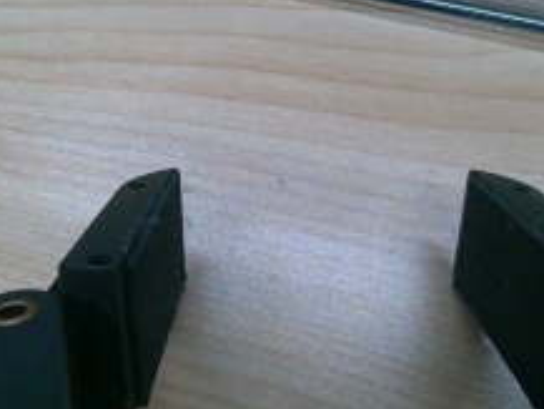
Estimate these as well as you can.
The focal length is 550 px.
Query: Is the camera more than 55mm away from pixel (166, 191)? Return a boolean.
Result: True
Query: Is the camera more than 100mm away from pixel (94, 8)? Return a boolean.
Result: True
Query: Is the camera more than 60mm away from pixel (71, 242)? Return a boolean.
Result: True
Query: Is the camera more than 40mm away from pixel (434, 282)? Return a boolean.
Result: True
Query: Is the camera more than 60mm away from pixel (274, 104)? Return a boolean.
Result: True
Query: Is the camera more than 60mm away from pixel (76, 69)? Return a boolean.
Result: True
